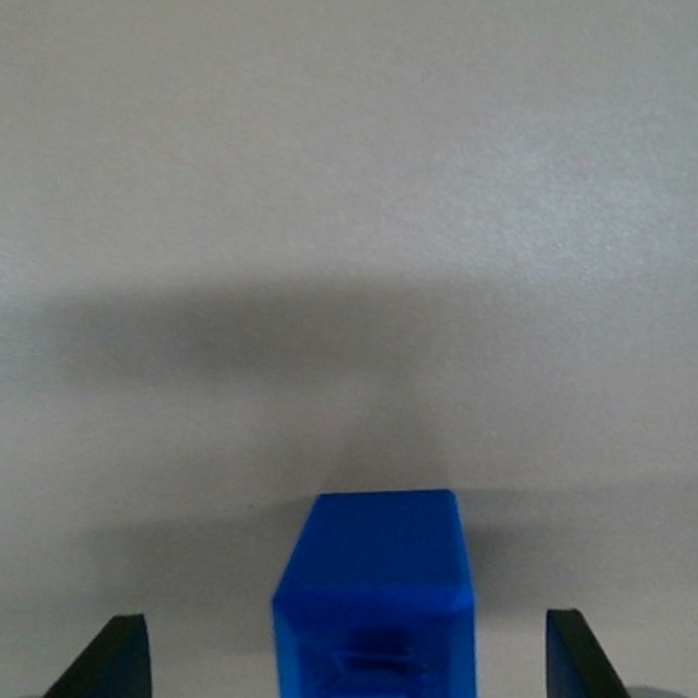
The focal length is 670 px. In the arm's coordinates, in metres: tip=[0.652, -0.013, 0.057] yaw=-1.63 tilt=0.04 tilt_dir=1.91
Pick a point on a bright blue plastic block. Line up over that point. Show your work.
Bright blue plastic block: pixel (375, 594)
Spot straight below the gripper: (353, 607)
Offset right in the picture: about 0.006 m
Offset up in the picture: about 0.004 m
Picture right, in the arm's axes = (cos(yaw), sin(yaw)) = (cos(-1.63), sin(-1.63)) = (-0.059, -0.998)
Picture up, in the arm's axes = (-sin(yaw), cos(yaw)) = (0.998, -0.059)
Move = offset right * picture right + offset up * picture up = 0.006 * (-0.059, -0.998) + 0.004 * (0.998, -0.059) = (0.004, -0.006) m
New position = tip + move = (0.652, -0.013) + (0.004, -0.006) = (0.656, -0.019) m
Distance to move = sqrt(0.004^2 + (-0.006)^2) = 0.007 m
Lined up to begin with (within 0.02 m)? 0.007 < 0.02, so yes
